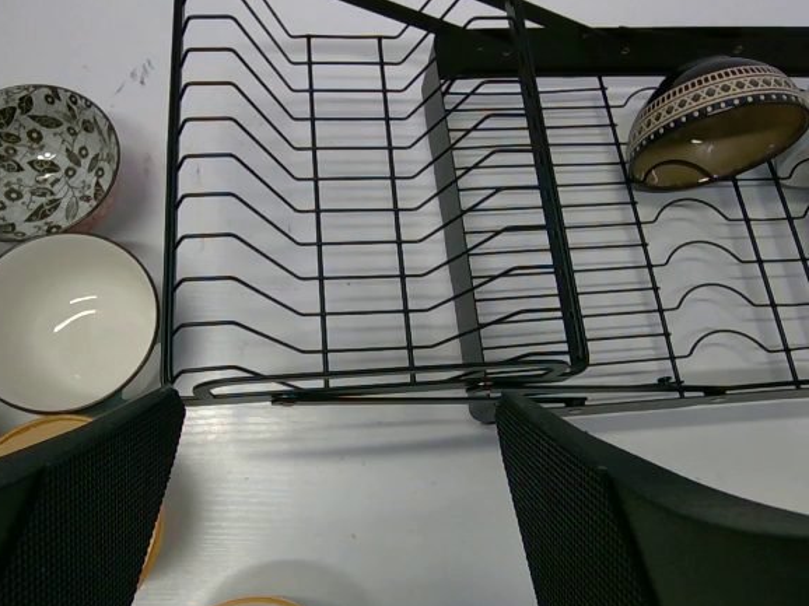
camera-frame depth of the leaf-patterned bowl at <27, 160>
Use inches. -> ~15.7 inches.
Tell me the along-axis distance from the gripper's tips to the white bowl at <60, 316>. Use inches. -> ~6.2 inches.
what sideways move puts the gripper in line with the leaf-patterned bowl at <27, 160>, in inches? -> Left by 9.5 inches.
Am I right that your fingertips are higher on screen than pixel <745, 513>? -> Yes.
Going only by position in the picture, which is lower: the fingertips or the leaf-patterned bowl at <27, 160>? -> The fingertips.
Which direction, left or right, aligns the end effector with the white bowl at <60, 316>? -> Left.
